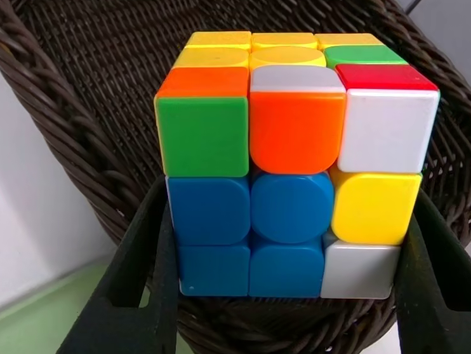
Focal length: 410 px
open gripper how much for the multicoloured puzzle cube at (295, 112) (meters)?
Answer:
Something like 0.06 meters.
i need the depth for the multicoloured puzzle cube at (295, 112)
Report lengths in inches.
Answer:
I'd estimate 3 inches.
